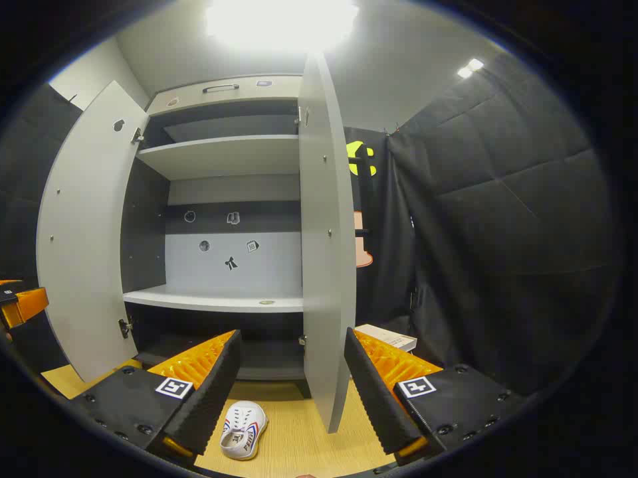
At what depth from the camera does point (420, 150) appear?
0.966 metres

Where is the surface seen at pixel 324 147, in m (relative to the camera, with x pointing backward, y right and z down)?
(-0.226, 0.009, -0.120)

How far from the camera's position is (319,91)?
0.734ft

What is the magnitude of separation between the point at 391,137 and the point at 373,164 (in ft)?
1.017

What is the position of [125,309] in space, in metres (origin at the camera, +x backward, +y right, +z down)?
(-0.337, -0.478, 0.202)

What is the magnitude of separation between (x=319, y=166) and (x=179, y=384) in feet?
0.905

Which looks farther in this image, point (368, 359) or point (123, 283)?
point (123, 283)

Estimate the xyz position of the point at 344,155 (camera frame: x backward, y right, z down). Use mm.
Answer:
(-194, 27, -94)

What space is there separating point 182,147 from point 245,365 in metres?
0.672

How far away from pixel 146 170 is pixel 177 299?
458 mm

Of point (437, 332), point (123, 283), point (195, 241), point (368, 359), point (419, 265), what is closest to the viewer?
point (368, 359)

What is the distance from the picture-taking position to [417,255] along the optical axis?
1077 millimetres

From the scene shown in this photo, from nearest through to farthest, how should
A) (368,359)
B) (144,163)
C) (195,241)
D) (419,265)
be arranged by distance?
(368,359) → (144,163) → (195,241) → (419,265)

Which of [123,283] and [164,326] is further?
[164,326]

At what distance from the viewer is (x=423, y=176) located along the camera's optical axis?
966mm

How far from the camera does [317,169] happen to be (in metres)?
0.269

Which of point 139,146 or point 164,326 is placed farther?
point 164,326

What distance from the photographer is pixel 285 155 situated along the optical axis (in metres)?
0.587

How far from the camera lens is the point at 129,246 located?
396mm

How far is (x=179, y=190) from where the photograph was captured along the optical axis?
0.641 meters

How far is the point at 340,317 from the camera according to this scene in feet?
0.562

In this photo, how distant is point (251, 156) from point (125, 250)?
0.473 meters

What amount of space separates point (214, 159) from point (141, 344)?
66.6 centimetres
